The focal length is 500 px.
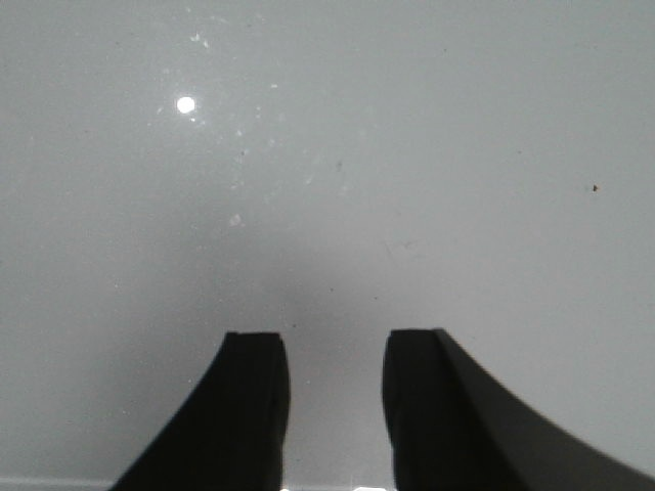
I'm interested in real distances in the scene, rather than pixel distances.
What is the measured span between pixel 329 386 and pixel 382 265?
71 mm

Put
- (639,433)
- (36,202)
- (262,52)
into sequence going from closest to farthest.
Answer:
(639,433) → (36,202) → (262,52)

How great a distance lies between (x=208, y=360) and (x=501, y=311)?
0.161 m

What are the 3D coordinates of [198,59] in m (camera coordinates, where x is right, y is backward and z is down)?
(-0.080, -0.319, -0.110)

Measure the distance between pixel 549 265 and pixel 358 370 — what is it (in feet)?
0.401

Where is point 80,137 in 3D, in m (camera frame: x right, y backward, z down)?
(-0.145, -0.303, -0.057)

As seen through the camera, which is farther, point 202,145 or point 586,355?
point 202,145

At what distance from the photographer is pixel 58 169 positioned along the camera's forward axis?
0.973 ft

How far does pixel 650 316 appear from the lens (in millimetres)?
277

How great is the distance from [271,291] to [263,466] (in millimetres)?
204

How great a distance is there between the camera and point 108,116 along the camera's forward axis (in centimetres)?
30.7

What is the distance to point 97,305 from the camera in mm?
275

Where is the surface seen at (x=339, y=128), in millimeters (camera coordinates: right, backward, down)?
(9, -307, -64)

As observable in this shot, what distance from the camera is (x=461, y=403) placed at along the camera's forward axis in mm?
81

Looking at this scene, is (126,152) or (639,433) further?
(126,152)

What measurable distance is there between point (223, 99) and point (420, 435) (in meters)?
0.271

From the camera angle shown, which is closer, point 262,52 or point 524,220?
point 524,220

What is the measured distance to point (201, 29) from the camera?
1.070ft

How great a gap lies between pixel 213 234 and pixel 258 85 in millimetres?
100

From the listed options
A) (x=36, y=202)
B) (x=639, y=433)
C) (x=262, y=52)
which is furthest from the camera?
(x=262, y=52)

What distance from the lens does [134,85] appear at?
314 millimetres

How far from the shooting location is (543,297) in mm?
279

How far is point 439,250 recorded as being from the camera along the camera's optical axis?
28.6cm
